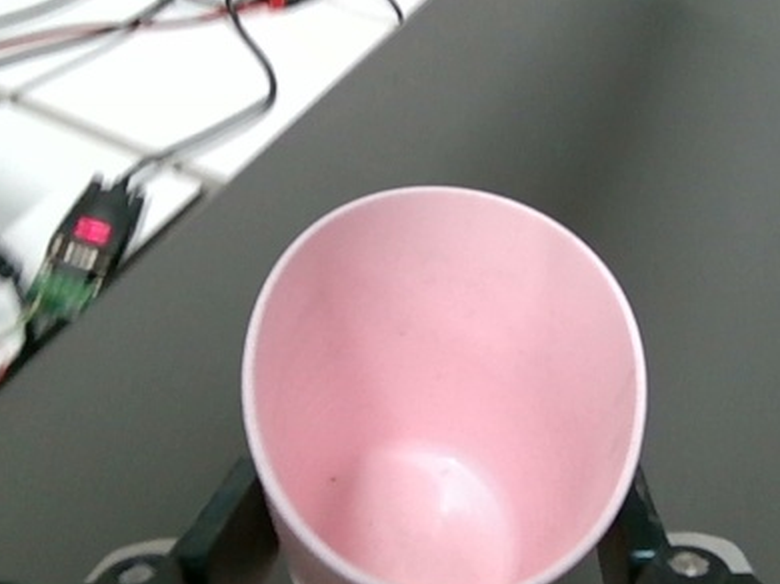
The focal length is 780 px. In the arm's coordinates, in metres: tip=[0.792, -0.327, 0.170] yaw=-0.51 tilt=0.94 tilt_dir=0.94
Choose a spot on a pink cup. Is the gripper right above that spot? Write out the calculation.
Pink cup: pixel (441, 403)
Spot straight below the gripper: (430, 561)
Gap right in the picture ≈ -0.001 m
Gap up in the picture ≈ 0.028 m
Picture right, in the arm's axes = (cos(yaw), sin(yaw)) = (cos(-0.51), sin(-0.51)) = (0.873, -0.488)
Picture up, in the arm's axes = (-sin(yaw), cos(yaw)) = (0.488, 0.873)
Move = gap right × picture right + gap up × picture up = -0.001 × (0.873, -0.488) + 0.028 × (0.488, 0.873) = (0.013, 0.025) m
Goal = tip + move = (0.792, -0.327) + (0.013, 0.025) = (0.805, -0.302) m
Length of the move = √(0.013² + 0.025²) = 0.028 m
Lined up (within 0.02 m)? 0.028 ≥ 0.02, so no
